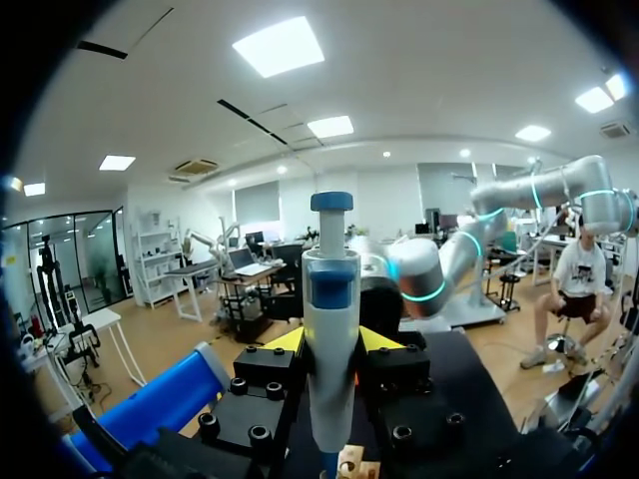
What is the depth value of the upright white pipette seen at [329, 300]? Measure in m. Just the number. 0.08
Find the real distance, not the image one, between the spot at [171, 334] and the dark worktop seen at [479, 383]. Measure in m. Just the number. 3.14
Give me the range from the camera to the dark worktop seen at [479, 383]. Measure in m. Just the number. 0.36
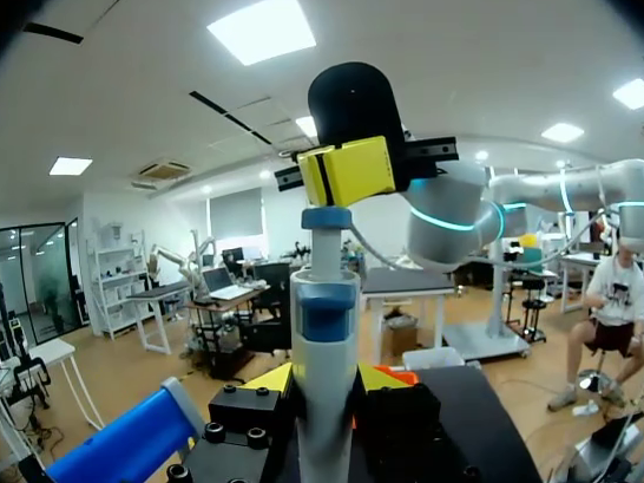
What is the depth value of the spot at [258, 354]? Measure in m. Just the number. 2.41
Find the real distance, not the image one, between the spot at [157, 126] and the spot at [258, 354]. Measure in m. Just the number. 2.77
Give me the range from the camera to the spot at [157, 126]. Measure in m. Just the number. 2.12
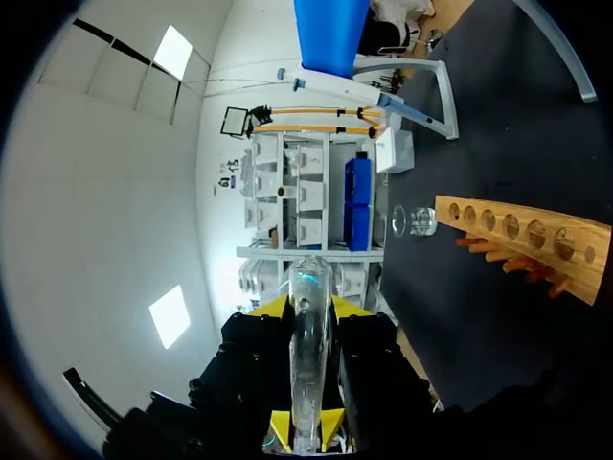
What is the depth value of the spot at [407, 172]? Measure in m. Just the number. 0.50
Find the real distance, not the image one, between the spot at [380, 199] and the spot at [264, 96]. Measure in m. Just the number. 1.89
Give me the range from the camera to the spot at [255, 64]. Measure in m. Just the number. 2.07
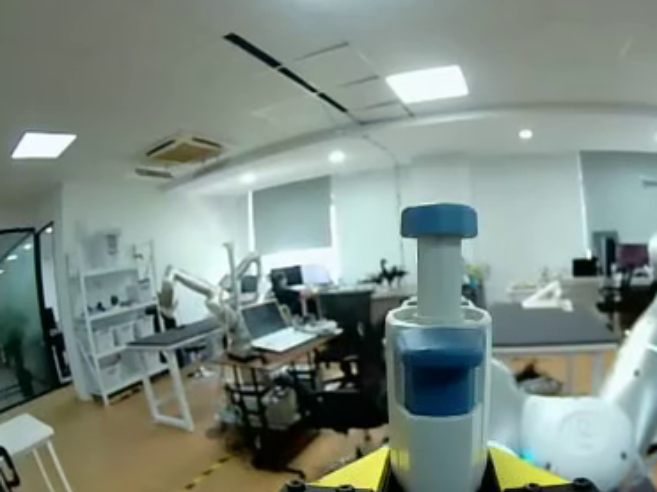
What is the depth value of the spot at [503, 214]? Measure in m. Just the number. 4.74
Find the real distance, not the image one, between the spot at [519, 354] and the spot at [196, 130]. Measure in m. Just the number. 3.46
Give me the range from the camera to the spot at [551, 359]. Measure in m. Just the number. 3.07
